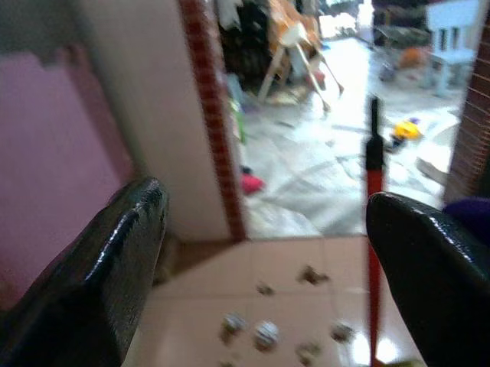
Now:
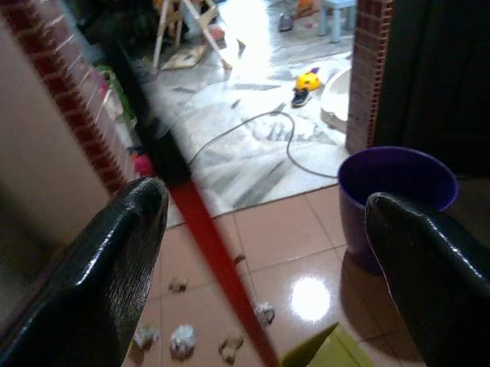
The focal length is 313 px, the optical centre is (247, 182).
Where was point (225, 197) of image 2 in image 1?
[315, 223]
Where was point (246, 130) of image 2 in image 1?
[339, 167]
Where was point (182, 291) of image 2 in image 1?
[268, 295]
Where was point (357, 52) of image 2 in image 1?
[467, 109]
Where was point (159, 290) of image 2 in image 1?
[249, 290]
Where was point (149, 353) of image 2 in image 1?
[236, 339]
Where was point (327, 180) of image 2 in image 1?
hidden
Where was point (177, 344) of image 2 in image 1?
[262, 337]
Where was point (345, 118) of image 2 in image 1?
[445, 170]
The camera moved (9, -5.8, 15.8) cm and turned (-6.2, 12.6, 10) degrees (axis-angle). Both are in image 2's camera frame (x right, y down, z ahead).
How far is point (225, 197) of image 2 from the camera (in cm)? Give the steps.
In image 1: (315, 223)
Lens distortion: small
Corrected for the turn = (315, 223) rotated by (6.2, -12.6, -10) degrees = (248, 182)
Shift in x = 248 - 225 = 23 px
Pixels from centre = 248 - 247 = 1 px
Depth = (focal length * move right - pixels from centre * move ahead) / shift = (313 * 9 - 1 * 15.8) / 23 = (2817 - 15.8) / 23 = 2801.2 / 23 = 121.8 cm
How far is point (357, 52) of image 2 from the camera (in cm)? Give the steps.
In image 1: (467, 109)
Lens distortion: small
Corrected for the turn = (467, 109) rotated by (6.2, -12.6, -10) degrees = (366, 54)
Shift in x = 366 - 357 = 9 px, too small to triangulate
Depth by eye ~ 106.1 cm
